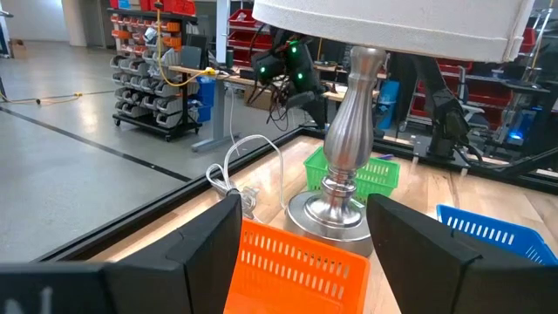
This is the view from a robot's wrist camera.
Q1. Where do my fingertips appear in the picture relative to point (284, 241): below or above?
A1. Above.

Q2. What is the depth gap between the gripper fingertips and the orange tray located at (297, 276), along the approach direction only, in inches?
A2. 5.5 inches.

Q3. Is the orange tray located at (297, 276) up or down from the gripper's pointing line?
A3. Down.

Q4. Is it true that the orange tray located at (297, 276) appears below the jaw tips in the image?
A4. Yes.

